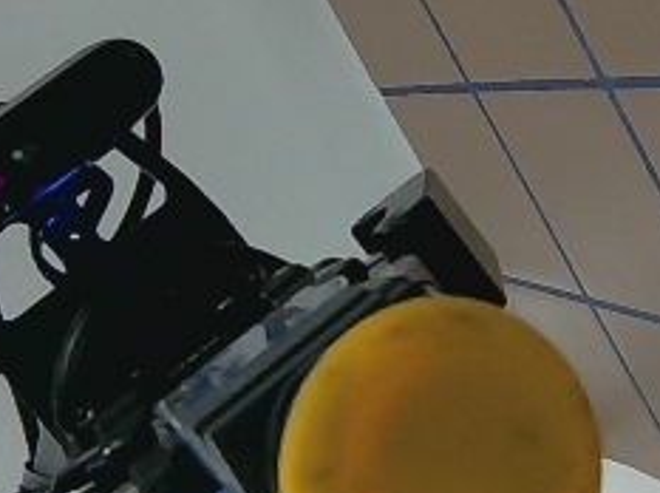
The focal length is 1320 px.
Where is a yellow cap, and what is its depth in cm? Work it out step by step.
Position in the image: (440, 449)
Opposite edges: (281, 471), (599, 471)
Span in pixels = 599 - 281 = 318 px
Actual span ~ 3.9 cm
Distance = focal length * actual span / span in pixels = 1320 * 3.9 / 318 = 16.2 cm
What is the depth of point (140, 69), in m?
0.34
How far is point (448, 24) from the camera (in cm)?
116.3
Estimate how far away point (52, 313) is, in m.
0.33
